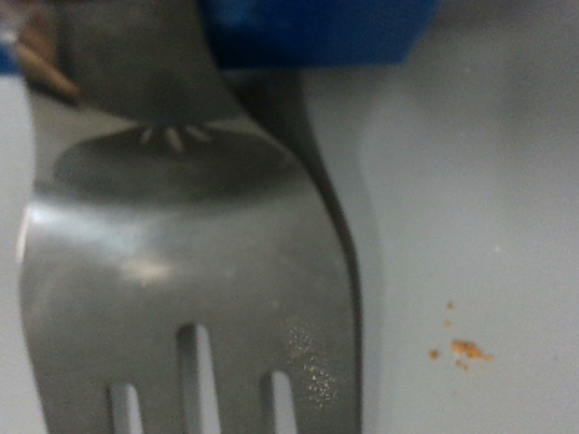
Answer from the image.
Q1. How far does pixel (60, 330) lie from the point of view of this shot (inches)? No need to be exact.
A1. 3 in.

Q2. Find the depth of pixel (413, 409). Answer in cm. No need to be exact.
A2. 8 cm.

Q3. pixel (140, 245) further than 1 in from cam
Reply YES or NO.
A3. YES.

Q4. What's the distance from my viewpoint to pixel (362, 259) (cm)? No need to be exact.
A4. 7 cm.

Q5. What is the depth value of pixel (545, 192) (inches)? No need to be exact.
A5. 3 in.

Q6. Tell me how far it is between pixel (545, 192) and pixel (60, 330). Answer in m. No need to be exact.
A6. 0.07 m.

